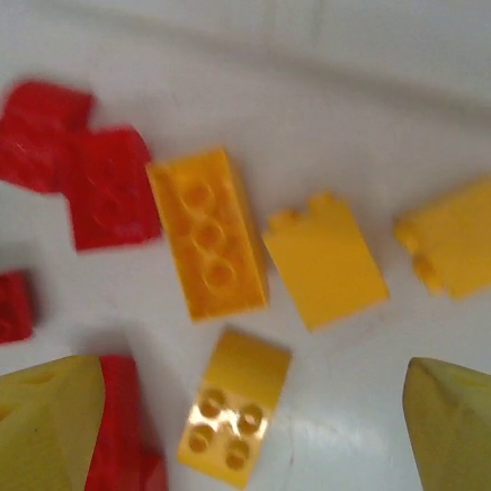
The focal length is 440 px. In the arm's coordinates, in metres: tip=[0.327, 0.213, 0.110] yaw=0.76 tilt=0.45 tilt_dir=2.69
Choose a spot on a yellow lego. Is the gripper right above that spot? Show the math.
Yellow lego: at (235, 401)
Spot straight below the gripper: (291, 290)
Offset right in the image ≈ -0.020 m
Offset up in the image ≈ -0.042 m
Image right, in the arm's axes = (cos(yaw), sin(yaw)) = (cos(0.76), sin(0.76)) = (0.725, 0.689)
Image up, in the arm's axes = (-sin(yaw), cos(yaw)) = (-0.689, 0.725)
Move = offset right × image right + offset up × image up = -0.020 × (0.725, 0.689) + (-0.042) × (-0.689, 0.725) = (0.014, -0.044) m
Target = tip + move = (0.327, 0.213) + (0.014, -0.044) = (0.341, 0.169) m
Length of the move = √(0.014² + (-0.044)²) = 0.046 m
Lined up (within 0.02 m)? 0.046 ≥ 0.02, so no
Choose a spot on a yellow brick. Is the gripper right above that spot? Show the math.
Yellow brick: at (326, 265)
Spot straight below the gripper: (291, 290)
Offset right in the image ≈ 0.014 m
Offset up in the image ≈ 0.017 m
Image right, in the arm's axes = (cos(yaw), sin(yaw)) = (cos(0.76), sin(0.76)) = (0.725, 0.689)
Image up, in the arm's axes = (-sin(yaw), cos(yaw)) = (-0.689, 0.725)
Move = offset right × image right + offset up × image up = 0.014 × (0.725, 0.689) + 0.017 × (-0.689, 0.725) = (-0.002, 0.022) m
Target = tip + move = (0.327, 0.213) + (-0.002, 0.022) = (0.325, 0.235) m
Length of the move = √((-0.002)² + 0.022²) = 0.022 m
Lined up (within 0.02 m)? 0.022 ≥ 0.02, so no
